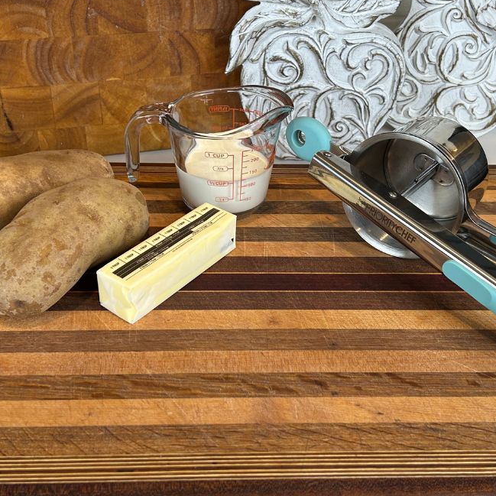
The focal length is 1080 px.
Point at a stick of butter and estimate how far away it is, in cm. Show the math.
Pixel: (166, 261)
Opposite edges: (102, 304), (234, 215)
Size in the image = √((234 − 102)² + (304 − 215)²) = 159 px
Physical size ≈ 10.8 cm
Depth = focal length × physical size ÷ size in the image = 1080 × 10.8 ÷ 159 = 73.4 cm
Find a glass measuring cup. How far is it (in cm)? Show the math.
Pixel: (217, 144)
Opposite edges: (125, 145), (275, 141)
Size in the image = √((275 − 125)² + (145 − 141)²) = 150 px
Physical size ≈ 11.3 cm
Depth = focal length × physical size ÷ size in the image = 1080 × 11.3 ÷ 150 = 81.4 cm
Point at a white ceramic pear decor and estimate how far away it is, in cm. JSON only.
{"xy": [462, 32], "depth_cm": 90.3}
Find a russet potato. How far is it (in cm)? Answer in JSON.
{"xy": [12, 188], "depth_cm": 77.6}
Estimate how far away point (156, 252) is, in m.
0.74
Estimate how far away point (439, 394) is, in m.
0.68
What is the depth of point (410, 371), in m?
0.69
